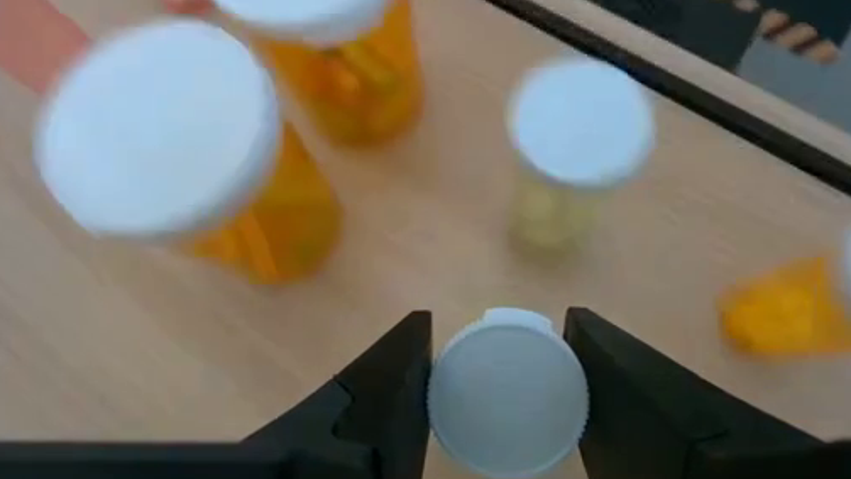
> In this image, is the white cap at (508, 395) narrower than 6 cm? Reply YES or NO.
YES
